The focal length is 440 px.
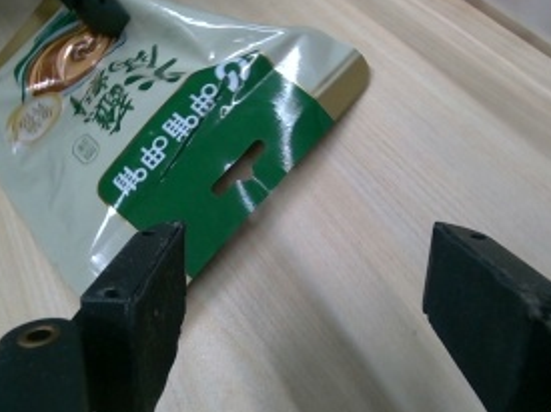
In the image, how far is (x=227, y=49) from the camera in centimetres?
16.4

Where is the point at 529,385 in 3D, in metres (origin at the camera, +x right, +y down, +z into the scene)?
(0.040, 0.028, 0.068)

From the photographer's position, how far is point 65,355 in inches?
2.32

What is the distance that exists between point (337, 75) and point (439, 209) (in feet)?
0.198

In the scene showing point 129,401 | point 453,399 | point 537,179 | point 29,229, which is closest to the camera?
point 129,401

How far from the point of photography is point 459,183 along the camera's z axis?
0.461 feet

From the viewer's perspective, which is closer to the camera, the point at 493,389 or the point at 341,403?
the point at 493,389

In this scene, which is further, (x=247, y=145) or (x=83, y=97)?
(x=83, y=97)

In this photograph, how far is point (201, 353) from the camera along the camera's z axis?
0.435 ft

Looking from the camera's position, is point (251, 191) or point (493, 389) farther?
point (251, 191)

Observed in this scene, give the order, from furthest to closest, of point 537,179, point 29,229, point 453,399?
point 29,229, point 537,179, point 453,399

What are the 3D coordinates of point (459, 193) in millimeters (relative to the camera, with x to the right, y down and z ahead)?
(58, -4, 139)

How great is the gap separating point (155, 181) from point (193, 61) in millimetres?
49

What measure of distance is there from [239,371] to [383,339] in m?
0.043

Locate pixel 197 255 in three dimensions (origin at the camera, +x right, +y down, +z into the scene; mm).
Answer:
(-26, 16, 143)

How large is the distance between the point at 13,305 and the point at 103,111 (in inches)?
3.25

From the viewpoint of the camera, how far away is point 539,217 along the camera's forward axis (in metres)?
0.130

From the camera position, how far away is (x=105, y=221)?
0.527 feet

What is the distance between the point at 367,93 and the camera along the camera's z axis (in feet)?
0.540

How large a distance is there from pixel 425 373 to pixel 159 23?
0.161 metres

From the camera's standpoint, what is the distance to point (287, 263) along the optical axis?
0.460 ft

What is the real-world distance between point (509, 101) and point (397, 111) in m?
0.037

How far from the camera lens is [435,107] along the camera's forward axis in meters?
0.155
